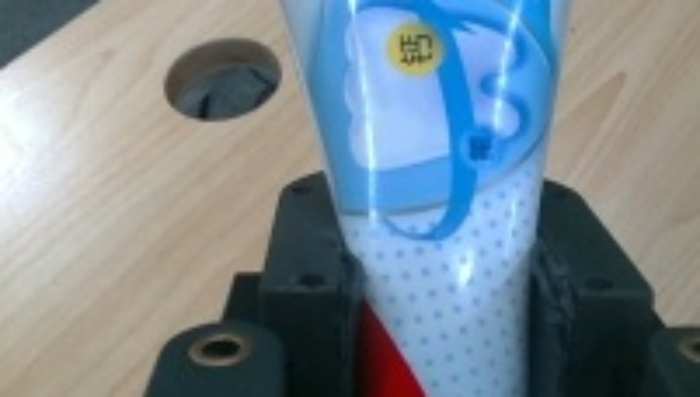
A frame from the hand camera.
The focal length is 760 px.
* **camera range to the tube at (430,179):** 8.7 centimeters
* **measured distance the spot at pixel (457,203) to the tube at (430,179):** 0.4 centimeters
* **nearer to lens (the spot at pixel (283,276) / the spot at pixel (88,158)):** the spot at pixel (283,276)
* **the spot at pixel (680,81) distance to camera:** 30.0 centimeters
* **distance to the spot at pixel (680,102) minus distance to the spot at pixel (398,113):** 20.6 centimeters
